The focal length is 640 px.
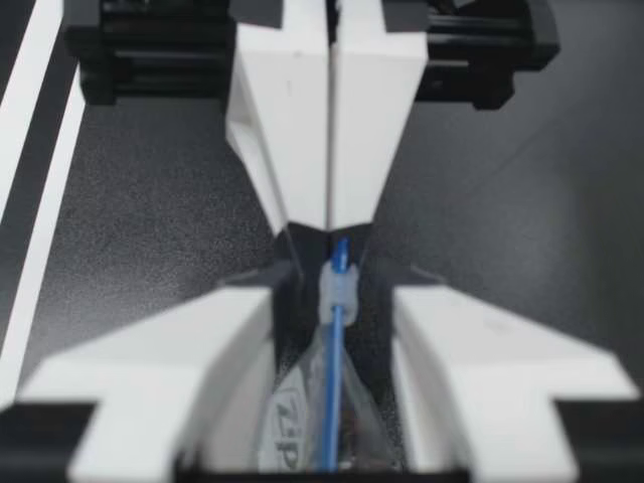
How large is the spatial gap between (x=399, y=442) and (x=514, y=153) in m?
0.181

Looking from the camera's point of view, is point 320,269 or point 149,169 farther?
point 149,169

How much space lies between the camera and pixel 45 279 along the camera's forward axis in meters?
0.315

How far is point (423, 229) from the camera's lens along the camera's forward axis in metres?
0.342

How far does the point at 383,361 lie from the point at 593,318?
0.365ft

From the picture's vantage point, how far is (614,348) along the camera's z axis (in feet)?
1.040

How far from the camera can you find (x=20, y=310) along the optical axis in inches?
12.05

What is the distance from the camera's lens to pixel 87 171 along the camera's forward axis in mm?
345

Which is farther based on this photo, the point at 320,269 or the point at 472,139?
the point at 472,139

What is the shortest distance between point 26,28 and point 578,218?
13.58 inches

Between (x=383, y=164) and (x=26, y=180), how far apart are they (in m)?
0.261

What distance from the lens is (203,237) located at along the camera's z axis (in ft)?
1.083

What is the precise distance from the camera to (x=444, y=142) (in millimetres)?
369

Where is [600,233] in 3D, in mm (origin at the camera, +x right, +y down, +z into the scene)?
(153, -9, 349)

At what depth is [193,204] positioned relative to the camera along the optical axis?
33.9cm

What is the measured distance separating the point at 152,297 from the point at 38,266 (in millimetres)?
60

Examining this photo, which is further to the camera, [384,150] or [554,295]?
[554,295]

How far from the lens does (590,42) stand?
420mm

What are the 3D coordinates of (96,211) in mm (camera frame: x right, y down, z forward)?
(-116, -20, 333)

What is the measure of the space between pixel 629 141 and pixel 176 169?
26.6cm

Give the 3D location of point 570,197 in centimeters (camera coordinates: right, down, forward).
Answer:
(14.0, -3.0, 35.8)
